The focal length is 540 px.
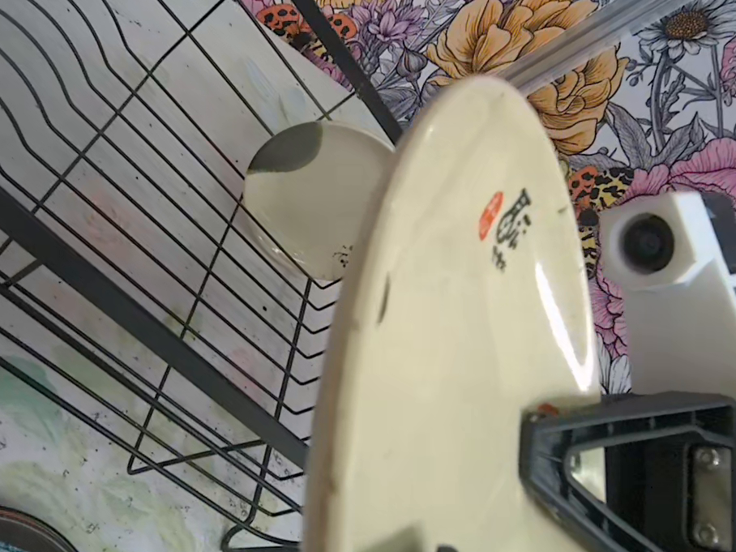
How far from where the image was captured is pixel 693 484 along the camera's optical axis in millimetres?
178

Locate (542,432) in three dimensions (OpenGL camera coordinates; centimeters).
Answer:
(4.8, -4.0, -15.4)

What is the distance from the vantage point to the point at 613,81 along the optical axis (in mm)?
826

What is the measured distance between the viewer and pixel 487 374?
0.14m

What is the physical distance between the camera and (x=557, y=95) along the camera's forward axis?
2.857ft

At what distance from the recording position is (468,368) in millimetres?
127

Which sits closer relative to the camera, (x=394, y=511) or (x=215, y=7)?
(x=394, y=511)

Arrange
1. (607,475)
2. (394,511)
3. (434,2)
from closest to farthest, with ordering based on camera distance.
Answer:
(394,511)
(607,475)
(434,2)

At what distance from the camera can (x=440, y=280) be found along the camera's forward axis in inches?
4.17

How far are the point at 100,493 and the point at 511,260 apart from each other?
11.13 inches

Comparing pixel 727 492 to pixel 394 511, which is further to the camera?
pixel 727 492

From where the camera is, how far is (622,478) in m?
0.19

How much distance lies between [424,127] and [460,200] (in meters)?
0.03

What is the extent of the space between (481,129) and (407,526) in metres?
0.07

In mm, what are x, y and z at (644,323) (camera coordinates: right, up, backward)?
(108, -17, -221)

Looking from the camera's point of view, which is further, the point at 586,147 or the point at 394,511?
the point at 586,147

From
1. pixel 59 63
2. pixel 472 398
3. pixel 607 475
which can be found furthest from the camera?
pixel 59 63

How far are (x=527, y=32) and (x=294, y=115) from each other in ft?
1.31

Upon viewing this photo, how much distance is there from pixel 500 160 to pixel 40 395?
0.29 meters

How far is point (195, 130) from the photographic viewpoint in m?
0.49

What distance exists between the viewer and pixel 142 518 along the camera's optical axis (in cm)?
32.6

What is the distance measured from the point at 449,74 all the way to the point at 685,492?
30.79 inches

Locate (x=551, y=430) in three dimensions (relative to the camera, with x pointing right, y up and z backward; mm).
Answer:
(51, -40, -155)
